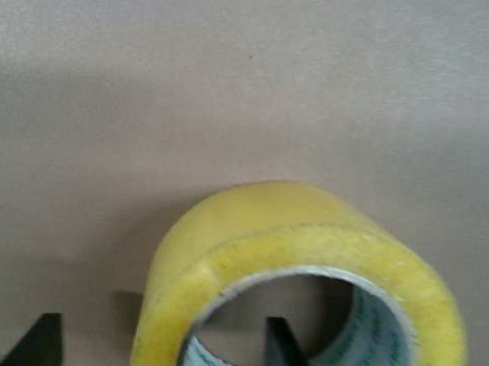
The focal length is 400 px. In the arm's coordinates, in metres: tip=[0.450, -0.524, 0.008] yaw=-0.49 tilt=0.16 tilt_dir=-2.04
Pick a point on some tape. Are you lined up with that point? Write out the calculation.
Tape: at (250, 234)
Going straight down, the gripper lands at: (164, 342)
Offset right in the image: about 0.028 m
Offset up in the image: about 0.062 m
Image right, in the arm's axes = (cos(yaw), sin(yaw)) = (cos(-0.49), sin(-0.49)) = (0.882, -0.471)
Image up, in the arm's axes = (-sin(yaw), cos(yaw)) = (0.471, 0.882)
Move = offset right * image right + offset up * image up = 0.028 * (0.882, -0.471) + 0.062 * (0.471, 0.882) = (0.054, 0.041) m
New position = tip + move = (0.450, -0.524) + (0.054, 0.041) = (0.504, -0.483) m
Length of the move = sqrt(0.054^2 + 0.041^2) = 0.068 m
Lined up (within 0.02 m)? 0.068 >= 0.02, so no
